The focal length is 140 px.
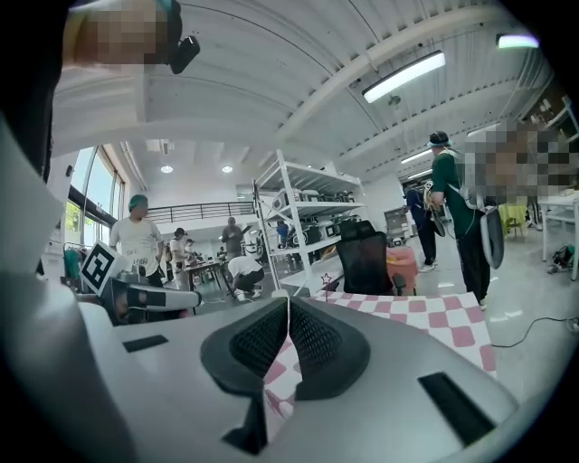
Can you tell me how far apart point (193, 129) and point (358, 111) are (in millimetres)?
2557

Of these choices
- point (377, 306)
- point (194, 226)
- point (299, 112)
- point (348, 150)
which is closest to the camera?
point (377, 306)

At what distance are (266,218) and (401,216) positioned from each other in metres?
5.468

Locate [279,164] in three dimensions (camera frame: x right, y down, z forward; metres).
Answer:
(-0.093, -0.680, 1.305)

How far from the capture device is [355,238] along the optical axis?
135.8 cm

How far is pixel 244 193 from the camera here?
7491mm

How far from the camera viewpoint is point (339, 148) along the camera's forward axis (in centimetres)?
288.7

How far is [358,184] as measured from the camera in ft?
7.939

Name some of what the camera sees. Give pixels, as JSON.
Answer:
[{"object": "stick", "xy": [325, 278]}]

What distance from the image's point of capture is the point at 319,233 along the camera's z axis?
1.693m

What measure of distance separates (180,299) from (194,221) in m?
7.357

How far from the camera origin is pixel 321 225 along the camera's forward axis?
171.6 centimetres

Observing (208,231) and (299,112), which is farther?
(208,231)

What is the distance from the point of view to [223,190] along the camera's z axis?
689.4cm

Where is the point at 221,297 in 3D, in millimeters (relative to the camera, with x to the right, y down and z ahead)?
(-1400, 1383, 2532)

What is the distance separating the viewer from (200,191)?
6137 millimetres

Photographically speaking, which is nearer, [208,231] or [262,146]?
[262,146]

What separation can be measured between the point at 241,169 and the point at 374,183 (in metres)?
6.493
